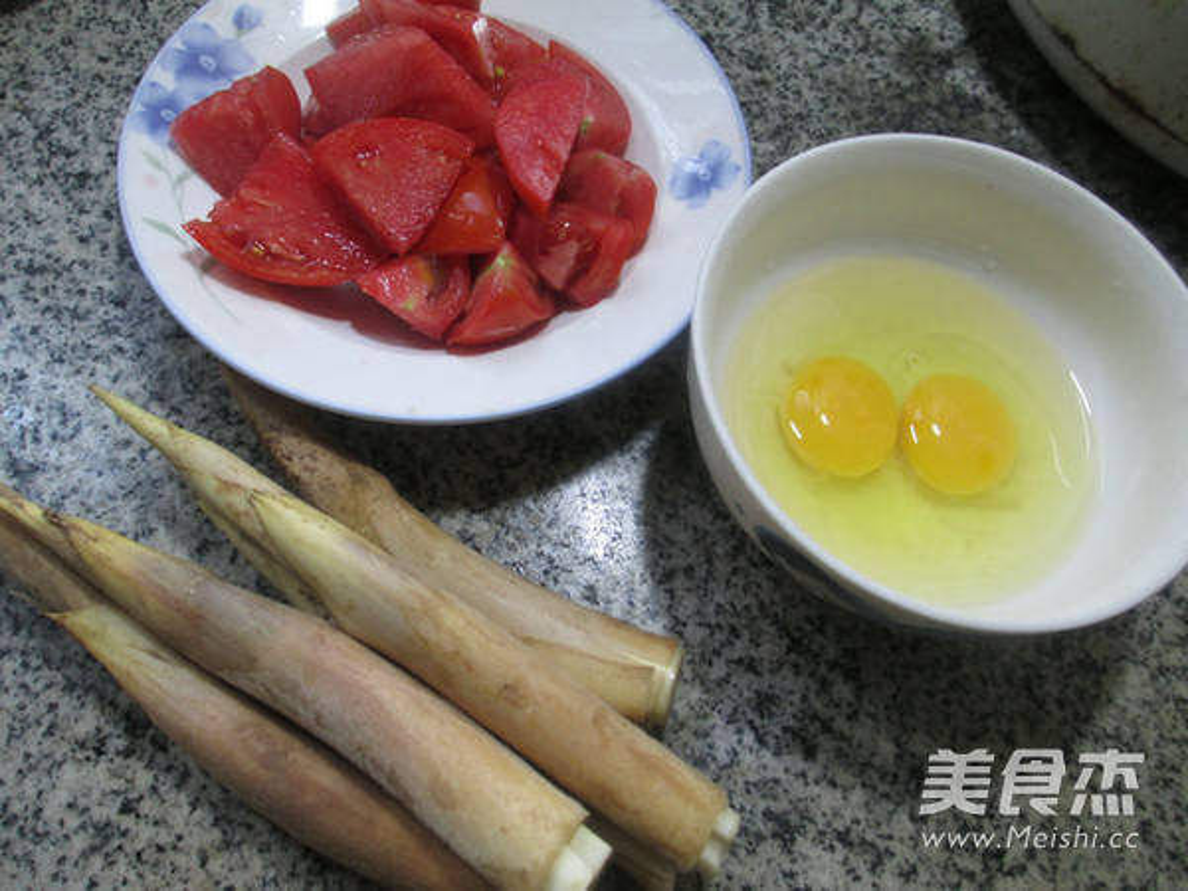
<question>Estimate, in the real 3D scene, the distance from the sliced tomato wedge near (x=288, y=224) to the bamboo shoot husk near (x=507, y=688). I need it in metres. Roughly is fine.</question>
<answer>0.17</answer>
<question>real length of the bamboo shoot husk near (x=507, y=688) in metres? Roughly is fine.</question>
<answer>0.15</answer>
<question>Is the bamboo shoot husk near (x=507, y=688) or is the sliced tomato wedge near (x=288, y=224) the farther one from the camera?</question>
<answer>sliced tomato wedge</answer>
